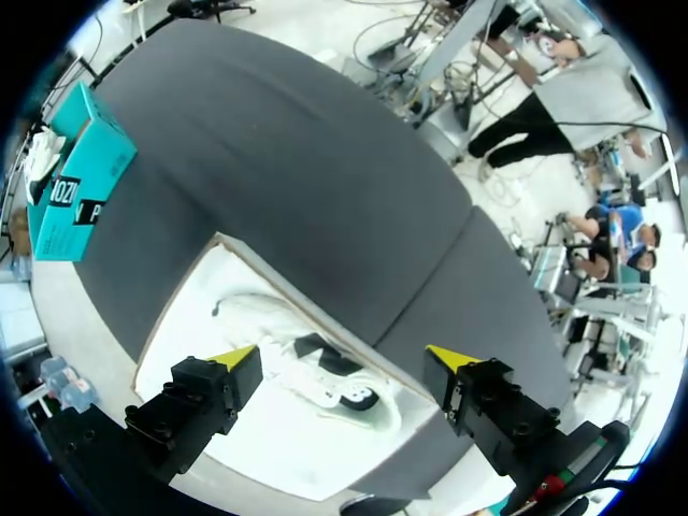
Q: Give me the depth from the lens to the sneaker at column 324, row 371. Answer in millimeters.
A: 250 mm
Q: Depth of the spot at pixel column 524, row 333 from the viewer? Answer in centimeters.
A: 43.2 cm
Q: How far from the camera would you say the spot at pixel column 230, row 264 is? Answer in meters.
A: 0.304 m
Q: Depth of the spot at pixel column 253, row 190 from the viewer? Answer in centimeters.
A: 31.7 cm
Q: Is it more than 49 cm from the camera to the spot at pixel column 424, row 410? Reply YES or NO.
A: NO
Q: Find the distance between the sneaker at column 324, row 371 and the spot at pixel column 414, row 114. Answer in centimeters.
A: 125.3 cm
